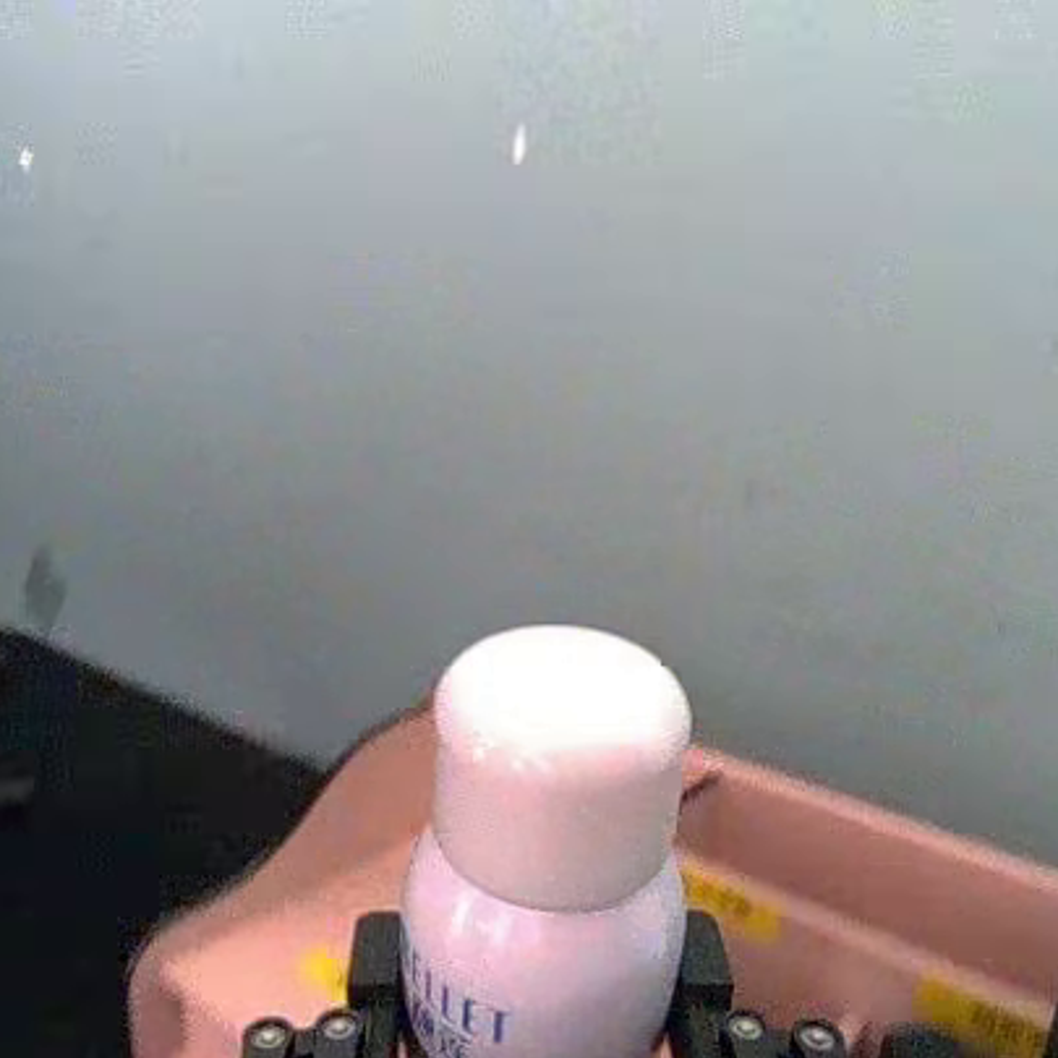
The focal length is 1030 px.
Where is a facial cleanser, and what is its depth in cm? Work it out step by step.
Position in the image: (542, 913)
Edges: (403, 897), (683, 905)
Size in pixels = sqrt((683 - 403)^2 + (905 - 897)^2) = 280 px
Actual size ≈ 3.8 cm
Depth = focal length * actual size / size in pixels = 1030 * 3.8 / 280 = 14.0 cm
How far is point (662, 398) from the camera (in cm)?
45.2
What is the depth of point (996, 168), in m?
0.349
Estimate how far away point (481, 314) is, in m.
0.502
